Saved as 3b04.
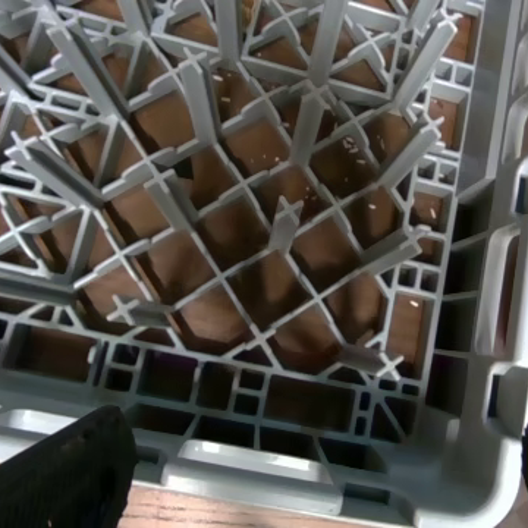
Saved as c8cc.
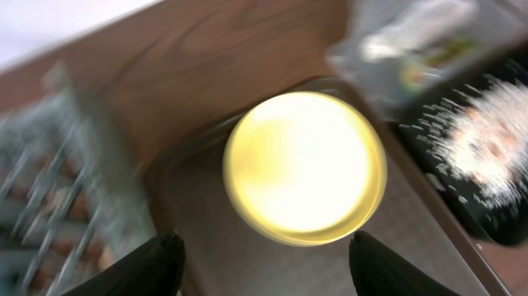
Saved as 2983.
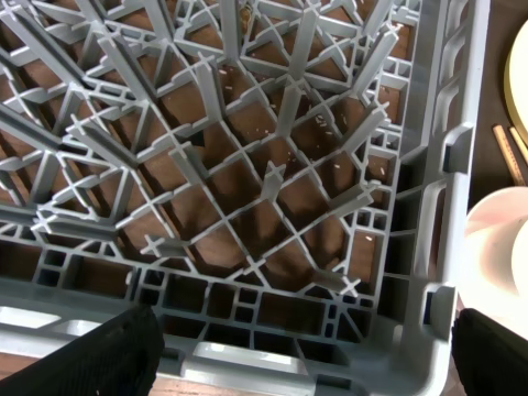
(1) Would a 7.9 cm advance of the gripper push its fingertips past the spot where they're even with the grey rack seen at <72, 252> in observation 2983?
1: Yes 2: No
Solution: 2
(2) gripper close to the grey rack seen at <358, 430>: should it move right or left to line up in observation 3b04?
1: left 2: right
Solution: 2
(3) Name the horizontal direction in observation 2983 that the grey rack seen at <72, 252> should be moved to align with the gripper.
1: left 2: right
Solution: 2
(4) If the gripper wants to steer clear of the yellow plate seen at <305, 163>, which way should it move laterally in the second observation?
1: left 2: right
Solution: 1
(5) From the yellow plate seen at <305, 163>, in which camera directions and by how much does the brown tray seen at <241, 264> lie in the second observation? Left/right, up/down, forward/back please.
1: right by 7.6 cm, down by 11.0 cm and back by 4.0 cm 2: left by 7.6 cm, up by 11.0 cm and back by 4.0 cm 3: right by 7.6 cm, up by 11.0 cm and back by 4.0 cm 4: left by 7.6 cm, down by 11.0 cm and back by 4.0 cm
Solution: 4
